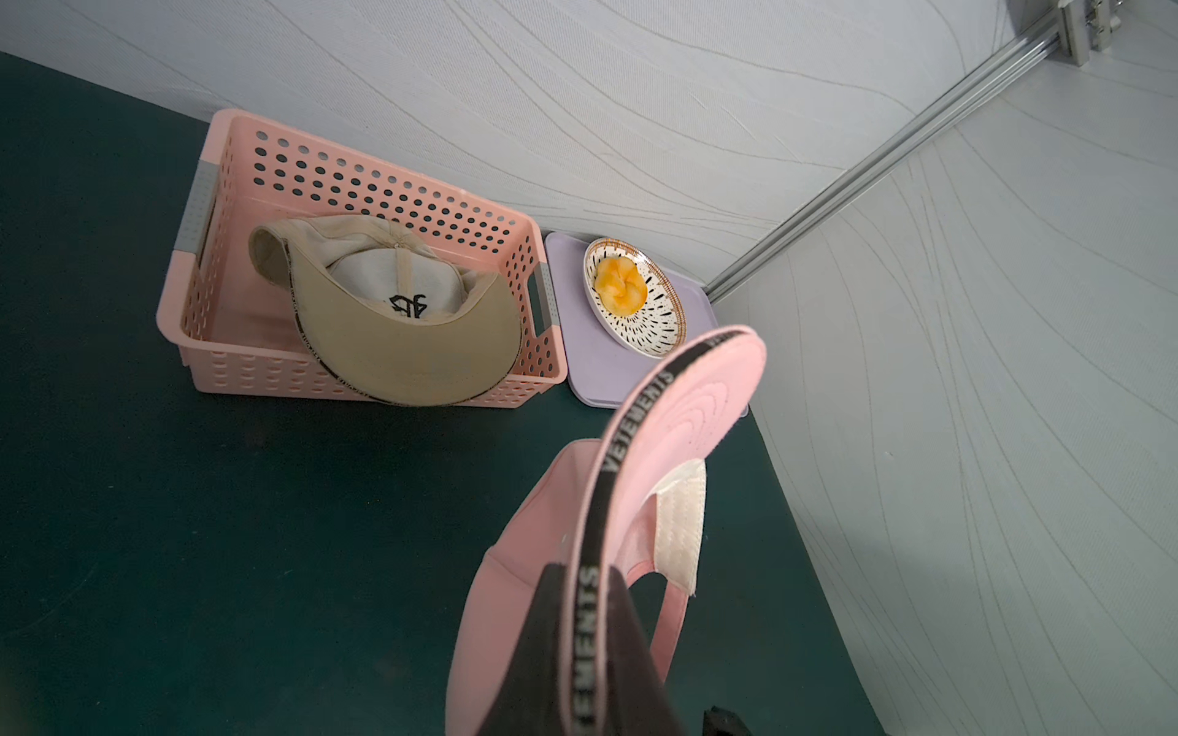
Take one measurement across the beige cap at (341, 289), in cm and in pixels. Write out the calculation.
Physical size ≈ 23.2 cm
Edge pixels: (249, 245), (509, 371)
Apparent size = √((509 - 249)² + (371 - 245)²) = 289 px
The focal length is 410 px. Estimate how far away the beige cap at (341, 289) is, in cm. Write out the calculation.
Distance from the camera = focal length × physical size / apparent size = 410 × 23.2 / 289 = 32.9 cm
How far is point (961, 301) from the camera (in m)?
0.581
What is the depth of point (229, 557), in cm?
27.2
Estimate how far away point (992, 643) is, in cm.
51.9
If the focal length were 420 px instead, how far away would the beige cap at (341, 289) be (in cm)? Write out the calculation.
Distance from the camera = focal length × physical size / apparent size = 420 × 23.2 / 289 = 33.7 cm
